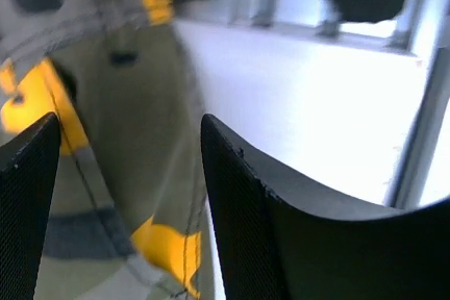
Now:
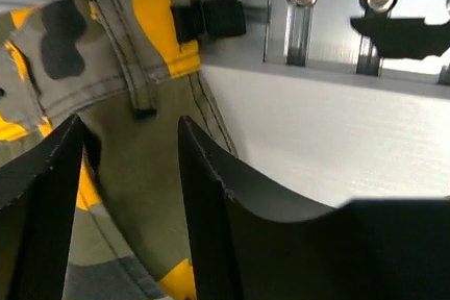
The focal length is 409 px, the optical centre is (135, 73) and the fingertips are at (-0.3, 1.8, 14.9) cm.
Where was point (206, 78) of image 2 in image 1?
[180, 31]
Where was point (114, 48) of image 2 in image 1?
out of view
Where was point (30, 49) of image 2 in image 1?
out of view
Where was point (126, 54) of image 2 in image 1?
out of view
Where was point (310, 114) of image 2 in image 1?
[277, 71]
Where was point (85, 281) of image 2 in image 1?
[59, 233]
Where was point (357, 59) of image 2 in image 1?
[318, 23]
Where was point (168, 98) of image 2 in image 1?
[146, 45]
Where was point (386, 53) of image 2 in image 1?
[345, 17]
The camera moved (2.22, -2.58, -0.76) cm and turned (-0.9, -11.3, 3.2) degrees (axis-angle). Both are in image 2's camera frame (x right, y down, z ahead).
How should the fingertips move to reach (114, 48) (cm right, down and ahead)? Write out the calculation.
Match in image 1: out of view, so can't triangulate
Depth ≈ 16.6 cm
Right of the camera = (x - centre x) * depth / focal length = (114 - 135) * 16.6 / 409 = -0.9 cm
Down from the camera = (y - centre y) * depth / focal length = (48 - 73) * 16.6 / 409 = -1.0 cm
From the fingertips = (right, down, depth) - fingertips = (-0.9, -1.0, 16.6) - (-0.3, 1.8, 14.9) = (-0.6, -2.8, 1.7) cm
Between the fingers? no
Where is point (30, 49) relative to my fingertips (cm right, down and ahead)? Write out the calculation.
Match in image 1: out of view, so can't triangulate
Depth ≈ 18.0 cm
Right of the camera = (x - centre x) * depth / focal length = (30 - 135) * 18.0 / 409 = -4.6 cm
Down from the camera = (y - centre y) * depth / focal length = (49 - 73) * 18.0 / 409 = -1.1 cm
From the fingertips = (right, down, depth) - fingertips = (-4.6, -1.1, 18.0) - (-0.3, 1.8, 14.9) = (-4.3, -2.9, 3.1) cm
Between the fingers? no
